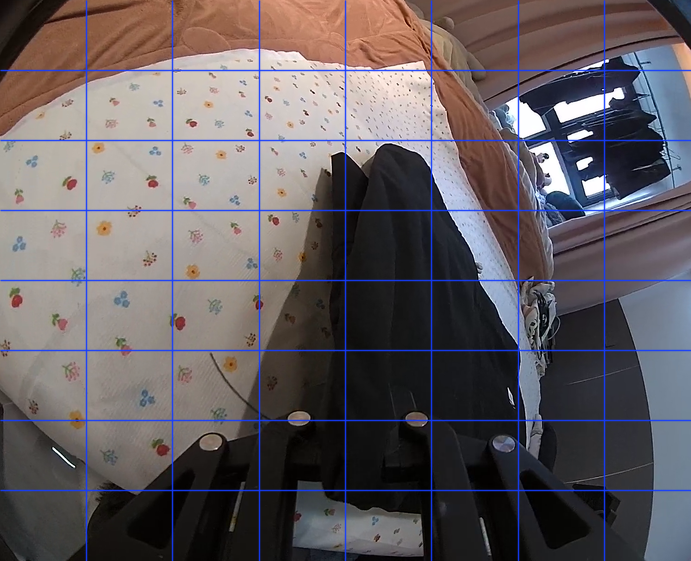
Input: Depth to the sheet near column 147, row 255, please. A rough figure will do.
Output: 0.10 m
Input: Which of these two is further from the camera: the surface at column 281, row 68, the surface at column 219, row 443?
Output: the surface at column 281, row 68
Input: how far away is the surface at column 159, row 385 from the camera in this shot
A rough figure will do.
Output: 0.09 m
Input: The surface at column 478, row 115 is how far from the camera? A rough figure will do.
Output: 0.69 m
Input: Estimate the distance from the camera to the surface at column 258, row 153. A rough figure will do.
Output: 0.17 m
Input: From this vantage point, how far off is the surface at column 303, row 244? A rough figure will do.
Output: 0.18 m
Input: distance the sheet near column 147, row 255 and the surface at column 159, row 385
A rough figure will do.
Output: 0.06 m
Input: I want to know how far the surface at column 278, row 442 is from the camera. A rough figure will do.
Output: 0.07 m
